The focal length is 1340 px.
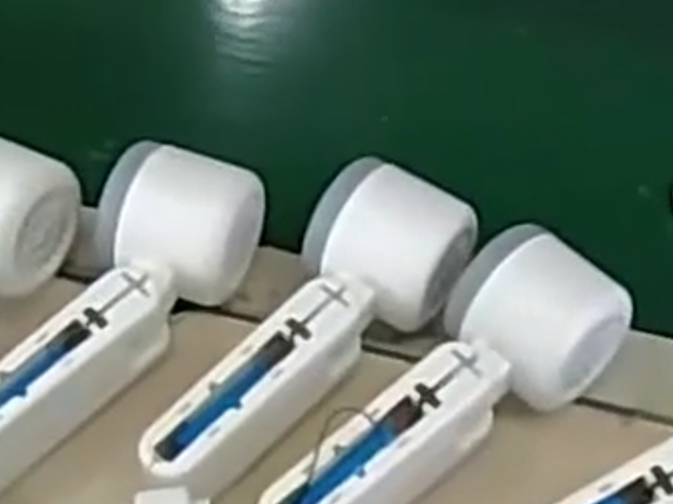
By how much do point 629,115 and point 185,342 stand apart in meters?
0.702

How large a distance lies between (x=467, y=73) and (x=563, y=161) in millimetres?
130

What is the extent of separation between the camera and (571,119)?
1.197m

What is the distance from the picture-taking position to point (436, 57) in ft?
4.178

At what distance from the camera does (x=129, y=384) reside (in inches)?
21.10

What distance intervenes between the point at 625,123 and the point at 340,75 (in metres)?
0.299

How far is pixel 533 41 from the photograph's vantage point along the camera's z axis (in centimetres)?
121.0

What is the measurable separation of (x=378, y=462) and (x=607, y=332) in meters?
0.110

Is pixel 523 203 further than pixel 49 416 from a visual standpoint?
Yes

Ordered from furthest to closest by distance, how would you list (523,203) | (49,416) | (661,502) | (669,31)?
(523,203), (669,31), (49,416), (661,502)

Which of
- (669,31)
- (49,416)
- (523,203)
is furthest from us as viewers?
(523,203)

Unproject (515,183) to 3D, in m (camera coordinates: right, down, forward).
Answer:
(0.168, -0.064, 1.245)

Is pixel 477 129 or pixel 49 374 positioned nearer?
pixel 49 374

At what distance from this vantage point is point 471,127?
1.267 meters

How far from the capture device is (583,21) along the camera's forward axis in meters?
1.180

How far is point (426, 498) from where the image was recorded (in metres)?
0.512

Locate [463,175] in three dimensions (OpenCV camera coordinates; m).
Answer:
(0.121, -0.073, 1.273)

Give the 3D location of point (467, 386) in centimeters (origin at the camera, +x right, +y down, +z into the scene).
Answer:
(4.9, 5.0, 49.6)

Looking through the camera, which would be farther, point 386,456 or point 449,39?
point 449,39

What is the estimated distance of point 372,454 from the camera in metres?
0.483

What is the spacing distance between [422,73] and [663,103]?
0.252 m

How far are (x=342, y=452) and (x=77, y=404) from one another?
4.32 inches

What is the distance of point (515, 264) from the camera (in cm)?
51.9
